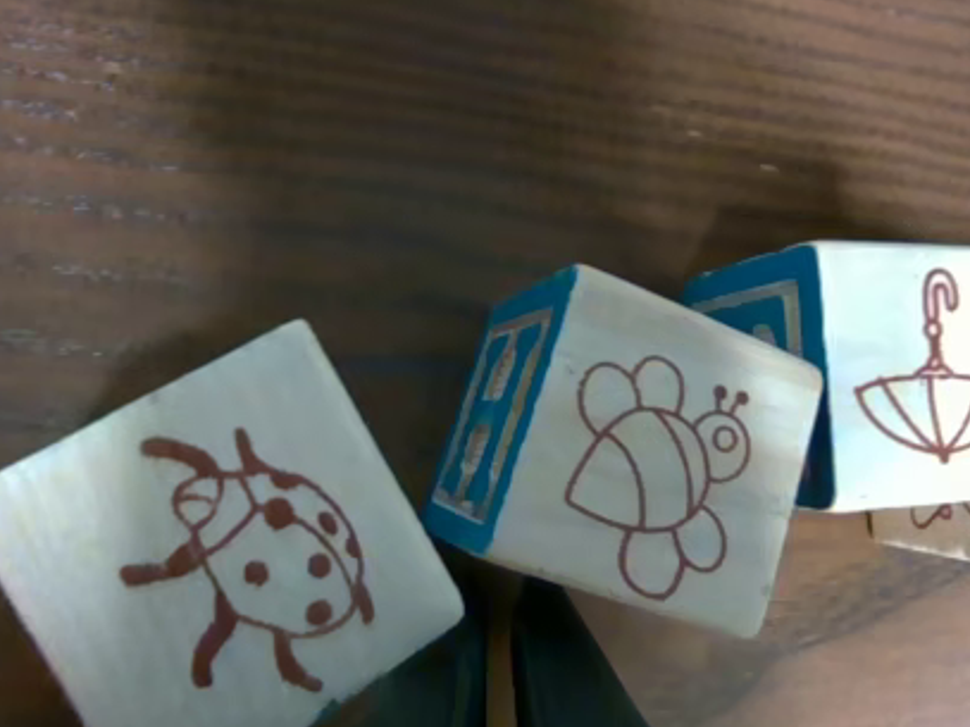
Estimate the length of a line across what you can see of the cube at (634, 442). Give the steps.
Real size ~ 2.9 cm
Edges: (585, 590), (680, 305)
Size in the image = sqrt((680 - 585)**2 + (590 - 305)**2) = 300 px
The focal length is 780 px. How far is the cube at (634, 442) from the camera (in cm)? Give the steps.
Distance from the camera = focal length * real size / size in the image = 780 * 2.9 / 300 = 7.5 cm
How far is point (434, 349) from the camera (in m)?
0.10
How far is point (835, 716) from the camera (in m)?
0.11
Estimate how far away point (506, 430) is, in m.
0.08
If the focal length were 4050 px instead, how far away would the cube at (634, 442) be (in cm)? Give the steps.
Distance from the camera = focal length * real size / size in the image = 4050 * 2.9 / 300 = 39.1 cm
